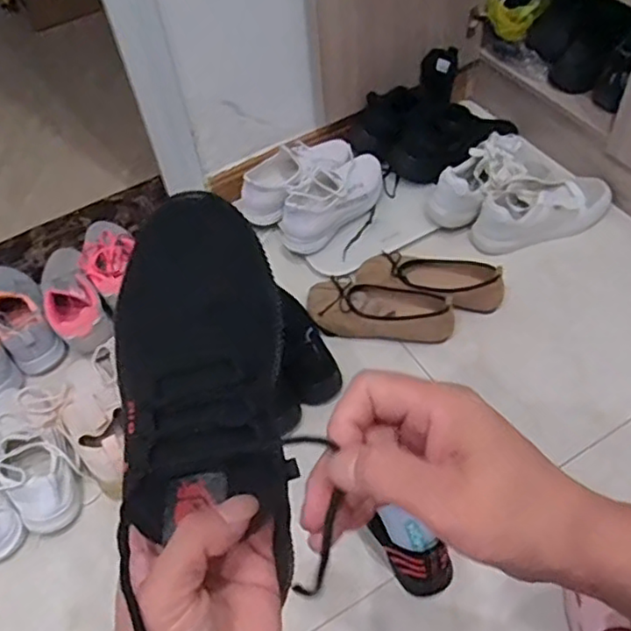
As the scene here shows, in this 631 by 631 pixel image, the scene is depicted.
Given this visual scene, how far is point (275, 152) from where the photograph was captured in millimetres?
1185

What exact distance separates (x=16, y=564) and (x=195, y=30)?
2.712 feet

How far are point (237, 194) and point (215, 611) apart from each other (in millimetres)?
1003

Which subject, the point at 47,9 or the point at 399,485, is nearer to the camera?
the point at 399,485

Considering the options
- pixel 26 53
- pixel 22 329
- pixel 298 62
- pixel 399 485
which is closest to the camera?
pixel 399 485

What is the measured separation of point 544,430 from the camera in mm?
936

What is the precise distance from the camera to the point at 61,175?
1382mm

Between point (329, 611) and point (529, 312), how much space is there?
0.560 meters

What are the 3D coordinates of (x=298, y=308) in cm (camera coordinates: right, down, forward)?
(-2.8, -1.2, 103.8)

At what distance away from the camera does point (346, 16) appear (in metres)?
1.073

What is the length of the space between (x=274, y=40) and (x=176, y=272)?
0.870 m

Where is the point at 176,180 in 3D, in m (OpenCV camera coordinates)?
(-0.249, -0.241, 1.142)

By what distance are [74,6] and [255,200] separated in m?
1.047

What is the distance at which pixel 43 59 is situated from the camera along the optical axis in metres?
1.690

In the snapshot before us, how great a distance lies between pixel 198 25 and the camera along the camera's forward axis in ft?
3.251

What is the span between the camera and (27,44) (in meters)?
1.734

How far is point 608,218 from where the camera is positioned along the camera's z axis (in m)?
1.156

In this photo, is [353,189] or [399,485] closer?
[399,485]

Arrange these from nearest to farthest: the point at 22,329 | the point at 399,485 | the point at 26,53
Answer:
the point at 399,485, the point at 22,329, the point at 26,53

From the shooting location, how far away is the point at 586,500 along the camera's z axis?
0.837 ft

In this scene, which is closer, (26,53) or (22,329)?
(22,329)

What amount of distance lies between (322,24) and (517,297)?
1.849 feet

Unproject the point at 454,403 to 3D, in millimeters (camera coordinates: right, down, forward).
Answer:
(58, 37, 268)
